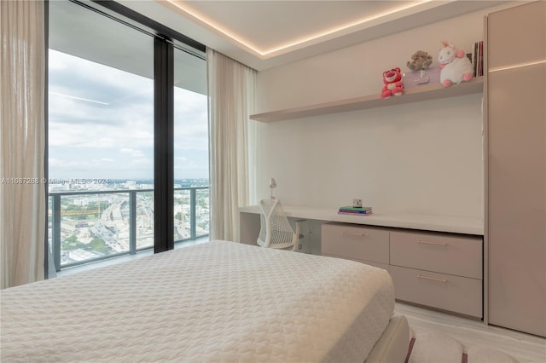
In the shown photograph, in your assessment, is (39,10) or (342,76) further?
(342,76)

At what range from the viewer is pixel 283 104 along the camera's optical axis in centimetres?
375

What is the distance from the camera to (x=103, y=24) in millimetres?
2564

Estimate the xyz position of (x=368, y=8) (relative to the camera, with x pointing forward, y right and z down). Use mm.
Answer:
(2658, 915, -1656)

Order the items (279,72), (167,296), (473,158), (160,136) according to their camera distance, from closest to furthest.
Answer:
(167,296) → (473,158) → (160,136) → (279,72)

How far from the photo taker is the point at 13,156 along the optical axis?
1.94m

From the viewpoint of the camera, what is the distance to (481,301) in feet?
6.61

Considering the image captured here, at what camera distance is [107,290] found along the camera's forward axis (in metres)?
1.19

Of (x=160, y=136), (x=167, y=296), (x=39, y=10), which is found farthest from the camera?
(x=160, y=136)

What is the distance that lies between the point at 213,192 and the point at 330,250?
152 cm

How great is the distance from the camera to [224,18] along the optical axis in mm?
2844

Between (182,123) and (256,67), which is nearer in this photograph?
(182,123)

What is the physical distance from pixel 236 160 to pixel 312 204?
1.13 m

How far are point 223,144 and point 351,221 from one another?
70.8 inches

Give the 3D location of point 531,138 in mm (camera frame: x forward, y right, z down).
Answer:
(1859, 1727, -287)

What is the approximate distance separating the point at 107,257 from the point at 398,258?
109 inches

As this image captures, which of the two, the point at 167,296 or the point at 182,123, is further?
the point at 182,123

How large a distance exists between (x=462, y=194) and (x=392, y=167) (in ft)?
2.22

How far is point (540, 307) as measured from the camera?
183 centimetres

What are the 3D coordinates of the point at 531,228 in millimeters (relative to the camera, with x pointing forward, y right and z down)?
(1856, 1719, 315)

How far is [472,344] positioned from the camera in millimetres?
1789

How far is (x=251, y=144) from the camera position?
3926 mm

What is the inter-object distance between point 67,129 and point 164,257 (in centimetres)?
151
